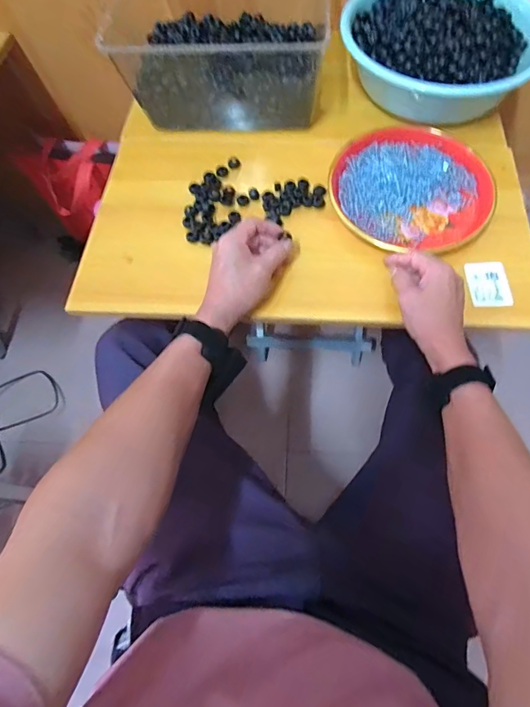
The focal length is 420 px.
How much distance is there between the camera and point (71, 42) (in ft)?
2.70

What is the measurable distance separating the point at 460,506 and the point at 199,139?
585 millimetres

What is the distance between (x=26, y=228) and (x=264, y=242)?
104.6 cm

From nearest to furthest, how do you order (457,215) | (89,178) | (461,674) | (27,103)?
(461,674) < (457,215) < (89,178) < (27,103)

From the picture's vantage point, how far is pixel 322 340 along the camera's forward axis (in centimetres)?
95.9

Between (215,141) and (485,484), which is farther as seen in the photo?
(215,141)

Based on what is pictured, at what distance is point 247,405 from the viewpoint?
93.5cm

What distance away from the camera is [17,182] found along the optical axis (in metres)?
1.20

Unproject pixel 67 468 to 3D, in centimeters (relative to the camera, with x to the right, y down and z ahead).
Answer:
(-14.2, 8.1, 33.1)

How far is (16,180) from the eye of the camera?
119.5 cm

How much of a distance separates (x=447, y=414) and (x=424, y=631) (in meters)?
0.19

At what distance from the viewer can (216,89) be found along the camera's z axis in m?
0.57

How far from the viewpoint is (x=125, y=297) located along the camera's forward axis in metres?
0.55

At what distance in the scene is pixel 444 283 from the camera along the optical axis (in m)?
0.43

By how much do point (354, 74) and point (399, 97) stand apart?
0.09 meters

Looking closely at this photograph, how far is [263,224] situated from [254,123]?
0.726 ft

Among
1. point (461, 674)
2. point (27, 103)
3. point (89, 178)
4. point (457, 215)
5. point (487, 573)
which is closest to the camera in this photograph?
point (487, 573)

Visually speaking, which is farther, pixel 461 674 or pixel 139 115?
pixel 139 115

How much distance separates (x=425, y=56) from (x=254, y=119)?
0.26m

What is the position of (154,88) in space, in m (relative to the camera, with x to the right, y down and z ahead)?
(-0.152, -0.370, 0.559)

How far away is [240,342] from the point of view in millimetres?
941

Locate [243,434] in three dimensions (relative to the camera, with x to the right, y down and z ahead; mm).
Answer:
(-40, 166, 923)
